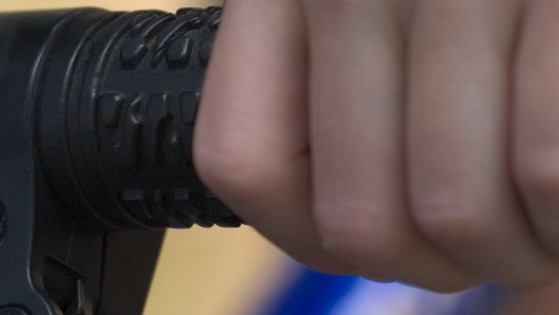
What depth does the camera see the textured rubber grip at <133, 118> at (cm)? 30.5 centimeters
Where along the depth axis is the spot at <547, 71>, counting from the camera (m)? 0.256 meters
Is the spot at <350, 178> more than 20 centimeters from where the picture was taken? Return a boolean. true
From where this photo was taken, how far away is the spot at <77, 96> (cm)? 31.3 centimeters
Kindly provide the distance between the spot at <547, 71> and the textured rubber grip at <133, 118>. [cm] 7.0 centimeters
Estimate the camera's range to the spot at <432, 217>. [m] 0.269 meters
